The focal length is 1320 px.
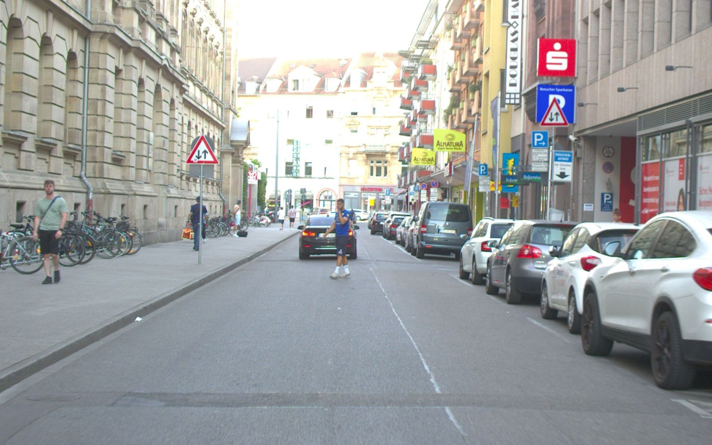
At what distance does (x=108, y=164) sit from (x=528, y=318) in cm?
2206

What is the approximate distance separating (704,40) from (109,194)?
18533 millimetres

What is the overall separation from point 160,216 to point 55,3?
1386 centimetres

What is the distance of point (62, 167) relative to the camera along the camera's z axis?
3543 centimetres

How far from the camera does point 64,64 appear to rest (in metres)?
35.2

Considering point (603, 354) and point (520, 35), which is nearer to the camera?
point (603, 354)

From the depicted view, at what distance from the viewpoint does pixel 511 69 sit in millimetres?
58667

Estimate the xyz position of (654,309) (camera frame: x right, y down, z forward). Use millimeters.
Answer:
(2811, 813, 12420)

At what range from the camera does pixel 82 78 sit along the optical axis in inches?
1516

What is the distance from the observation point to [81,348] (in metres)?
13.9

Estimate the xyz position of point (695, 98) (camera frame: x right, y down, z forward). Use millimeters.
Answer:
(7483, -2712, 29080)

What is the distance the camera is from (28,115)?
1253 inches

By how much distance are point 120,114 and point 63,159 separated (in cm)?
493

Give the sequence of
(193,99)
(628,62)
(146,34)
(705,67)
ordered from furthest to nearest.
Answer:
1. (193,99)
2. (146,34)
3. (628,62)
4. (705,67)

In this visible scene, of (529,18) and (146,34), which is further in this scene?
(529,18)

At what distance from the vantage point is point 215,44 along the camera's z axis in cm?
7379

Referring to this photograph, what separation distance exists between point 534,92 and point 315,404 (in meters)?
39.1

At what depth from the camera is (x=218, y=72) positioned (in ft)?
251

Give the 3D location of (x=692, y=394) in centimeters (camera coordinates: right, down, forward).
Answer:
(295, 150, 1157)

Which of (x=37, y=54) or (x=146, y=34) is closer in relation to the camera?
(x=37, y=54)

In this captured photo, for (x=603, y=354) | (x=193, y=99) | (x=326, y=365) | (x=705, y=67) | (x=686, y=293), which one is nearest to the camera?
(x=686, y=293)

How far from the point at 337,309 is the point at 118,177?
2055 centimetres

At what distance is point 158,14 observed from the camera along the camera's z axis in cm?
4612
